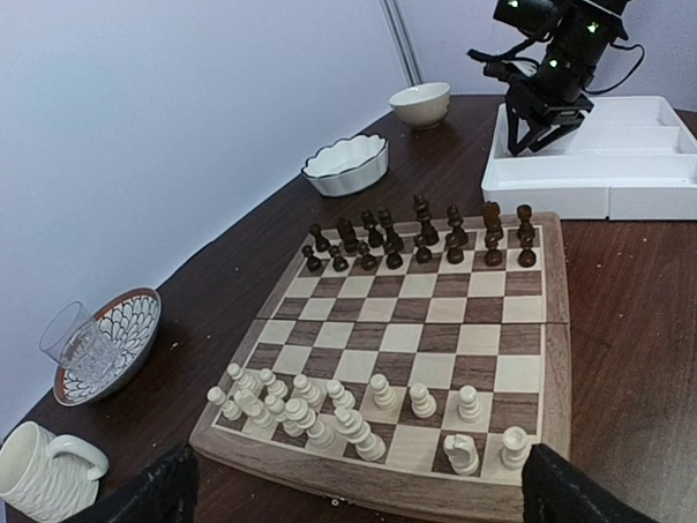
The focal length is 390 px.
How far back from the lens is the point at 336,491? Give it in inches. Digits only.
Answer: 8.6
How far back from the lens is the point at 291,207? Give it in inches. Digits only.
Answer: 24.2
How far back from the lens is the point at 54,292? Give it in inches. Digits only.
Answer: 19.3
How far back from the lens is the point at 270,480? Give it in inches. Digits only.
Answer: 10.4
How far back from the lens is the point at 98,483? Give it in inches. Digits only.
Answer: 11.8
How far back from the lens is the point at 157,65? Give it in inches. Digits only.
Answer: 20.6
